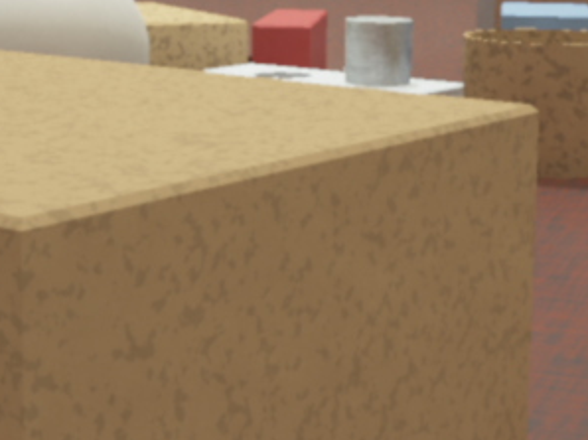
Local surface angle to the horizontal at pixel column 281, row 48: 90 deg
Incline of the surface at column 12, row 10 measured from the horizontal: 60 deg
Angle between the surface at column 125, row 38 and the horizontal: 77 deg
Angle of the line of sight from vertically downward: 77 deg
